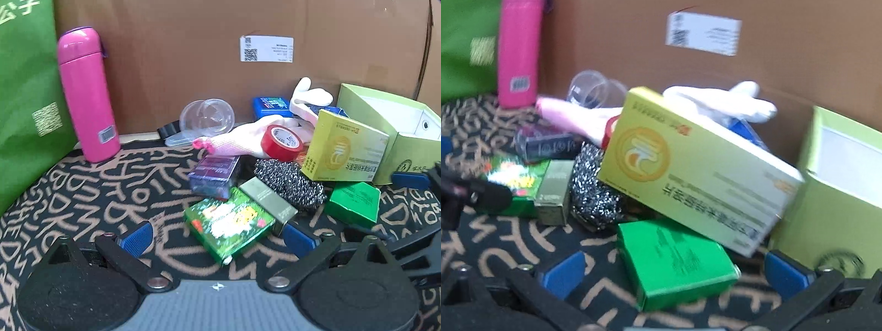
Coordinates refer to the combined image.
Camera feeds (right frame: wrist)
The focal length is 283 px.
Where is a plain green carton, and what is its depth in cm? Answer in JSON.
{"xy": [678, 264], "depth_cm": 16.3}
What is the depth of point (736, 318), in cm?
15.5
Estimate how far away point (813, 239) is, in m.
0.157
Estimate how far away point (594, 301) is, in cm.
15.2
